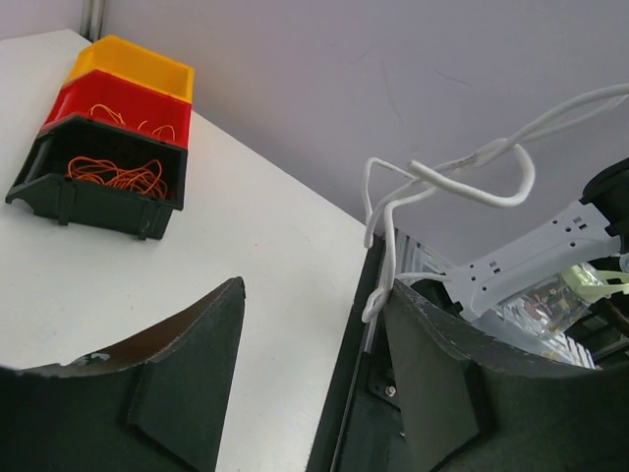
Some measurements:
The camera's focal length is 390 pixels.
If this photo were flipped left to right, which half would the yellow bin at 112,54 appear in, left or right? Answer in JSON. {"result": "right"}
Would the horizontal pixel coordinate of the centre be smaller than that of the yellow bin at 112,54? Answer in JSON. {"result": "no"}
